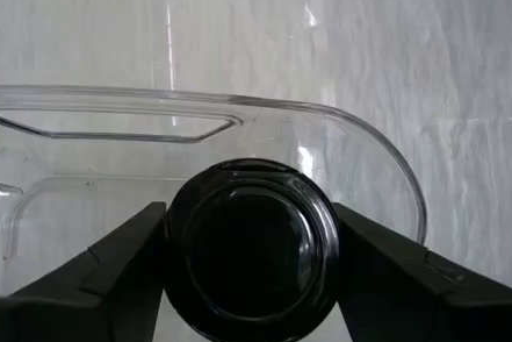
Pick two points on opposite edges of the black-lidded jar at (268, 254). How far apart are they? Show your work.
Physical size ≈ 3.9 cm
Opposite edges: (172, 254), (339, 254)
Size in the image = 339 − 172 = 167 px
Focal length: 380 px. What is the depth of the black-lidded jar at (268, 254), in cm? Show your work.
Distance from the camera = focal length × physical size ÷ size in the image = 380 × 3.9 ÷ 167 = 8.9 cm
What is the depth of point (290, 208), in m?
0.088
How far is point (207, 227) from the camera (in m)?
0.087
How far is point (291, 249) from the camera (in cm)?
8.6
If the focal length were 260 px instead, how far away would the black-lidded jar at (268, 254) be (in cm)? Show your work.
Distance from the camera = focal length × physical size ÷ size in the image = 260 × 3.9 ÷ 167 = 6.1 cm
